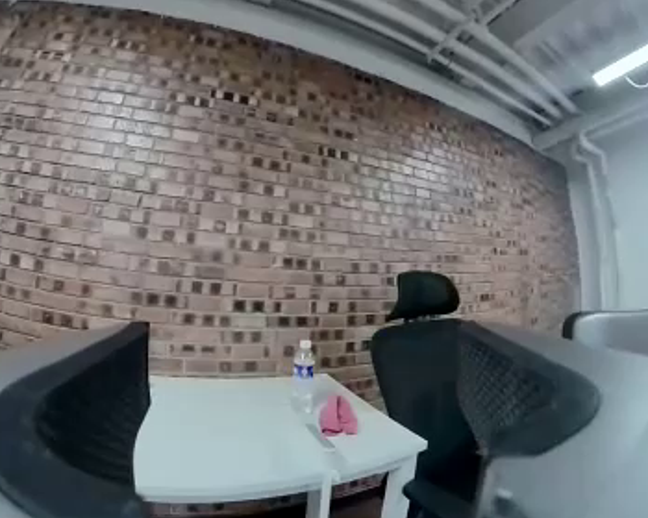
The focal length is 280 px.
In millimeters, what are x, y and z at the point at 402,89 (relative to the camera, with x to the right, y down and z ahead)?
(512, -1029, 1496)

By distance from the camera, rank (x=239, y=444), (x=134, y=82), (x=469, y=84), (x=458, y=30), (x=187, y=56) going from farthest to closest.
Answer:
(x=469, y=84), (x=458, y=30), (x=187, y=56), (x=134, y=82), (x=239, y=444)

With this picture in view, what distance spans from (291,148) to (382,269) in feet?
2.326

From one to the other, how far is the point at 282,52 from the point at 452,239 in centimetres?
140.8

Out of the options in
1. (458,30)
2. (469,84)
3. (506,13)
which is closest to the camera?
(458,30)

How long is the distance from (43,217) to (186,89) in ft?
2.538

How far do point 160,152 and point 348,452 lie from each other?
1148mm

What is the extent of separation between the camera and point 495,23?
137.5 centimetres

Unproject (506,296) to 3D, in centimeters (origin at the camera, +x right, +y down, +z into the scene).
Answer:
(124.0, 29.9, 178.2)

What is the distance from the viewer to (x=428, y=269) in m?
1.477

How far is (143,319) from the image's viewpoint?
896 mm

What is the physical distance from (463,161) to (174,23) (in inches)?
74.47

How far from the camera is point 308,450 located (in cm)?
62.8

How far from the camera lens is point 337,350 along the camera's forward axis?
1.226 metres

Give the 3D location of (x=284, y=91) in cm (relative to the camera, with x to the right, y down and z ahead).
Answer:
(-18.4, -79.2, 115.5)

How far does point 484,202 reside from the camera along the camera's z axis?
5.724 feet

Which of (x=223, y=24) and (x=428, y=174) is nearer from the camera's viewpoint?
(x=223, y=24)

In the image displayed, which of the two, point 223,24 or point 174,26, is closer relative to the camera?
point 174,26

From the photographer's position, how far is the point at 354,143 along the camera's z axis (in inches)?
51.69

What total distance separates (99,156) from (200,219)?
0.476 metres

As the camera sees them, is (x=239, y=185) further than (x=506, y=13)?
No

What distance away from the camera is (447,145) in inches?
64.01

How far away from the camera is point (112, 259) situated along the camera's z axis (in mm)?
848
